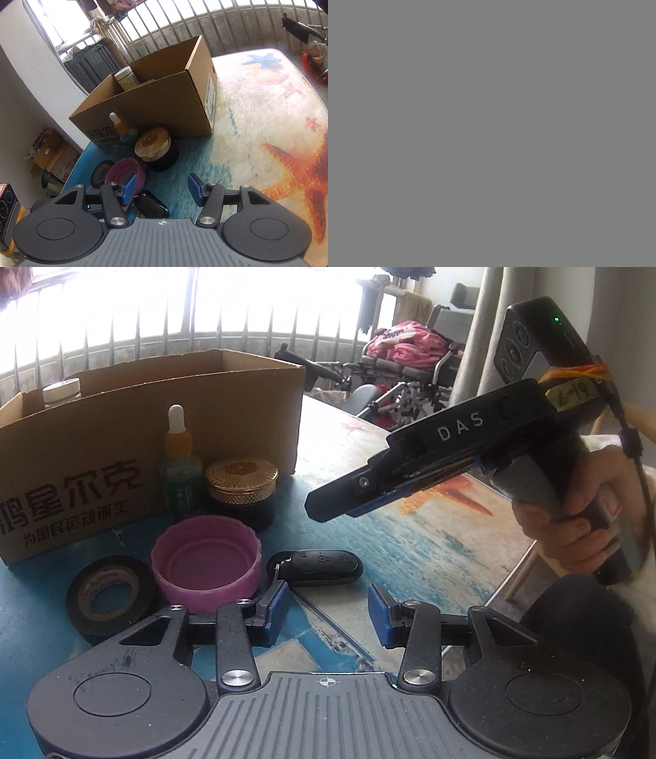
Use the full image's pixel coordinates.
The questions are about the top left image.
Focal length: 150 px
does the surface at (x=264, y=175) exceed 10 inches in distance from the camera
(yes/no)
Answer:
no
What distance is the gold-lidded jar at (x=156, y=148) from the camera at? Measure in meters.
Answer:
0.199 meters
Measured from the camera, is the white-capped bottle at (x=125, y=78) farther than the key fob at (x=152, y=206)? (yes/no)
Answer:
yes
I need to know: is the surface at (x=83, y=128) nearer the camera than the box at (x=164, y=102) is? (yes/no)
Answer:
no
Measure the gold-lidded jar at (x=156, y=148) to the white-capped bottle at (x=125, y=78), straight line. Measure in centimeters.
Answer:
25.3 centimeters
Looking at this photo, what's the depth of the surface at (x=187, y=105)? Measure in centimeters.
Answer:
18.6 centimeters
